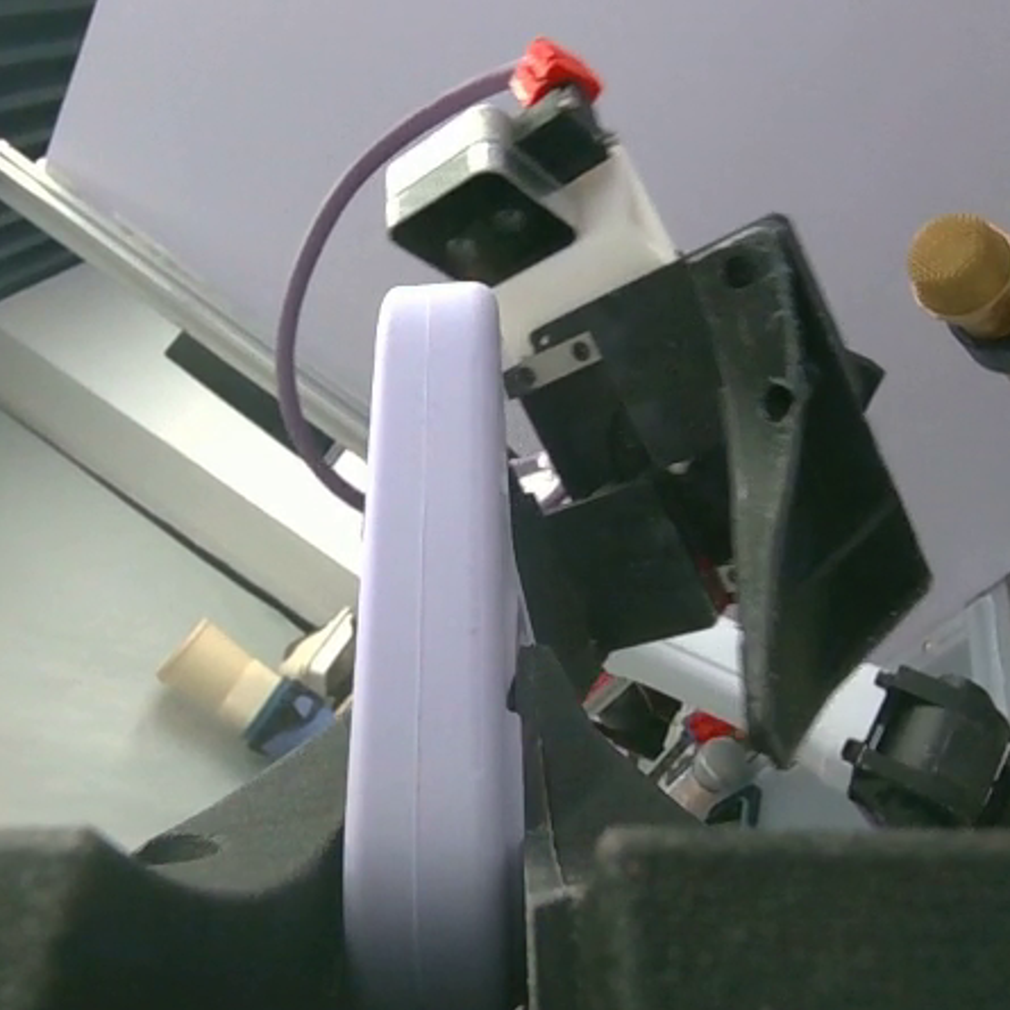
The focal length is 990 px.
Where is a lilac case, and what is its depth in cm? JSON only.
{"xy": [436, 790], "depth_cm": 7.3}
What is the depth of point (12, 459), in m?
3.280
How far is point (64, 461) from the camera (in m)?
3.382
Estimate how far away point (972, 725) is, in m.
0.531
